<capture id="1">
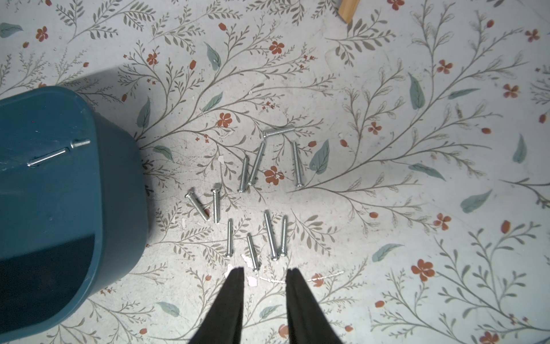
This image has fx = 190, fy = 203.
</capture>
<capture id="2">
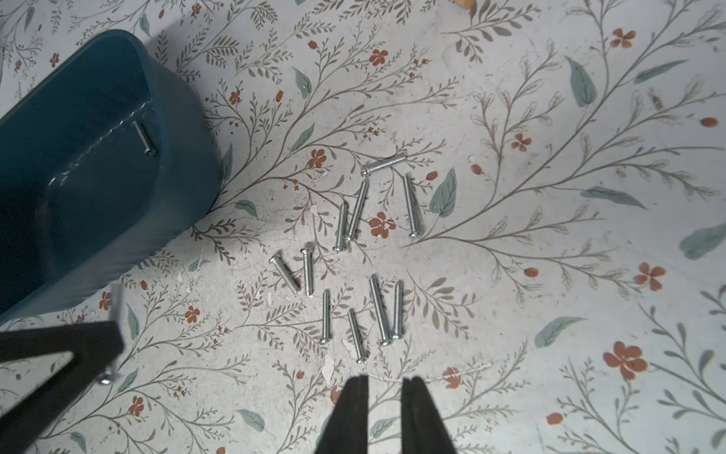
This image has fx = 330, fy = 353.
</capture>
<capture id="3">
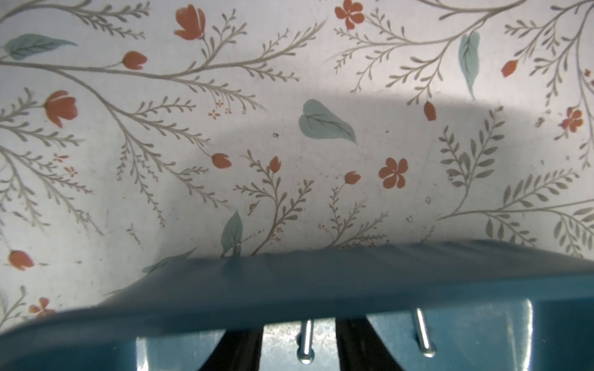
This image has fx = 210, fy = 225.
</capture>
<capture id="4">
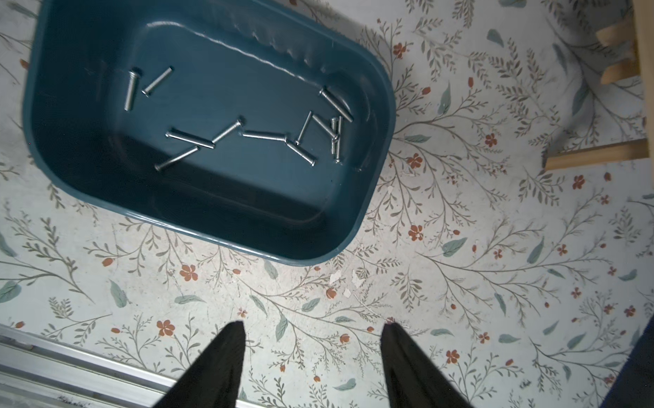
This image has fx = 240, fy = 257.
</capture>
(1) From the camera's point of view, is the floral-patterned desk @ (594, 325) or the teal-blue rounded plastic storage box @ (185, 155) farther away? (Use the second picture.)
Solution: The teal-blue rounded plastic storage box.
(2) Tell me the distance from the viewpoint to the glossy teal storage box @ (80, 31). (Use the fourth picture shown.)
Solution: 15.9 cm.
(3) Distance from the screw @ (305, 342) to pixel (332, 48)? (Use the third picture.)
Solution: 14.5 cm.
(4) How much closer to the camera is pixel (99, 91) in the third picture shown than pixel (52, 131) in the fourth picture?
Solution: 6.1 cm.
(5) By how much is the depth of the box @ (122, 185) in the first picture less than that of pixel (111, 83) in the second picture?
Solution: 15.4 cm.
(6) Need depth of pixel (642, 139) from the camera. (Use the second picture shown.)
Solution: 19.0 cm.
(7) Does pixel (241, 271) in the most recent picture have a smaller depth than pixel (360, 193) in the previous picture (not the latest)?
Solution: Nope.
